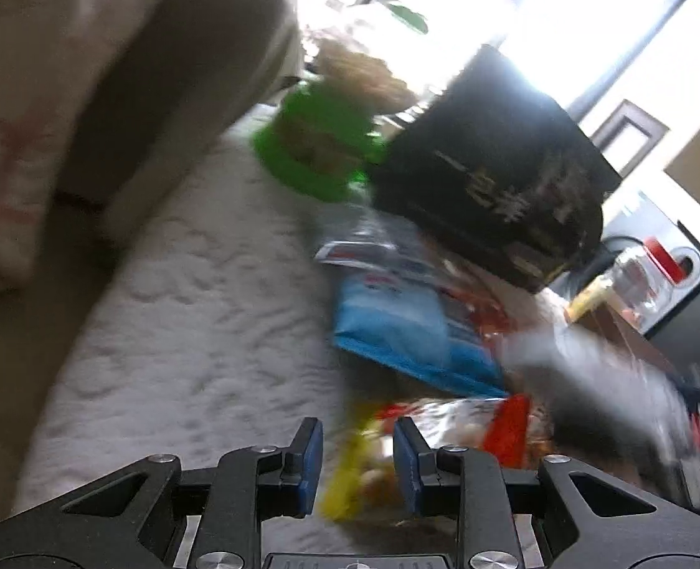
foreground pick, pixel (x=299, y=37) vs pixel (x=392, y=531): Pixel (x=392, y=531)
camera range to pixel (x=537, y=164): 38.3 cm
pixel (x=674, y=302)/pixel (x=502, y=100) farther from lens: Pixel (x=674, y=302)
point-to-point distance pixel (x=502, y=100)–pixel (x=608, y=109): 249.6 cm
d_depth(pixel (x=608, y=109), pixel (x=222, y=308)): 204.6 cm
pixel (x=537, y=164) to pixel (x=299, y=37) straight line: 22.8 cm
